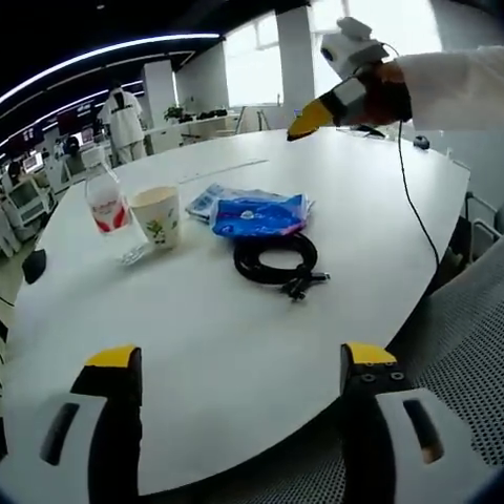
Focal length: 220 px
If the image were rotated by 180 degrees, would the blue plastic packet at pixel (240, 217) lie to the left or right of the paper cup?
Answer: left
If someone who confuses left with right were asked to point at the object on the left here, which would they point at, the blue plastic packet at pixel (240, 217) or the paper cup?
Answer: the blue plastic packet
